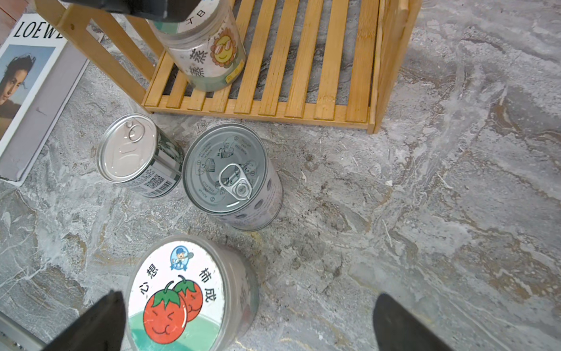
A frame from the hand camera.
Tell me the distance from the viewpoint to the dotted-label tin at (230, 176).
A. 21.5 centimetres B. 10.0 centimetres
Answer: A
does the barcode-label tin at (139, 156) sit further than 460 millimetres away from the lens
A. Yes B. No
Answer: B
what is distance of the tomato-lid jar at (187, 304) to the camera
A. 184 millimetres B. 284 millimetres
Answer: A
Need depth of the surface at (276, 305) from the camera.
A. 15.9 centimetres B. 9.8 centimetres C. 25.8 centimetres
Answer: C
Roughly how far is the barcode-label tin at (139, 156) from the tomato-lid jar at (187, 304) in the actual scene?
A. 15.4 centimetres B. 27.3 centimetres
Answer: A
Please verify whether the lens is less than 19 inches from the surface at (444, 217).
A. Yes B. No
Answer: A
